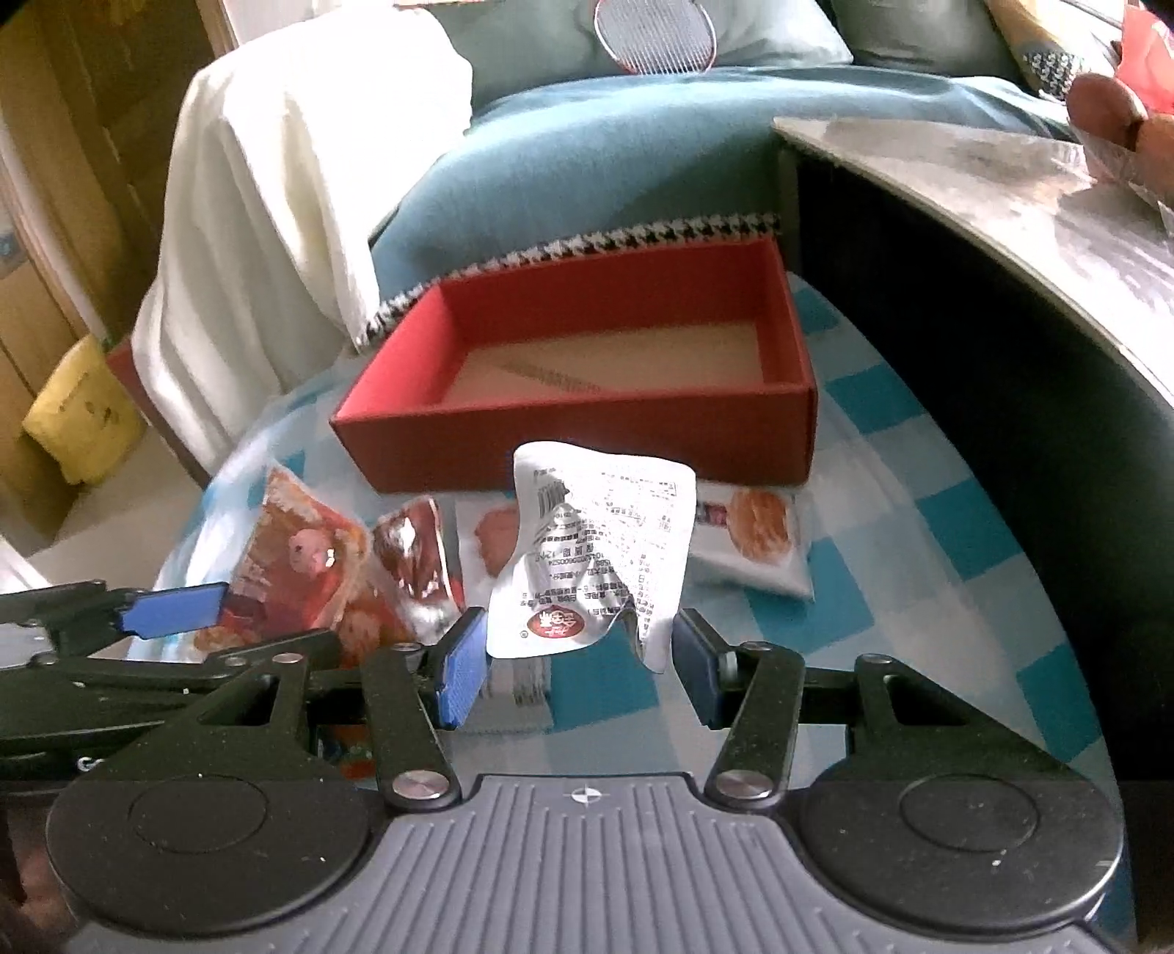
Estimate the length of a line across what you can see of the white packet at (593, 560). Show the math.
Physical span ≈ 4.8 cm
Edges: (516, 547), (683, 575)
Apparent span = √((683 − 516)² + (575 − 547)²) = 169 px
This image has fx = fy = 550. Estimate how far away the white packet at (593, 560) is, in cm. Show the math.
Distance from the camera = focal length × physical span ÷ apparent span = 550 × 4.8 ÷ 169 = 15.6 cm
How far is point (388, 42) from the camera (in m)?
0.406
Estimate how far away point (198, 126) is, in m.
0.344
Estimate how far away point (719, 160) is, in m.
0.373
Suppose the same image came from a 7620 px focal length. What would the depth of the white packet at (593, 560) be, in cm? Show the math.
Distance from the camera = focal length × physical span ÷ apparent span = 7620 × 4.8 ÷ 169 = 216.4 cm
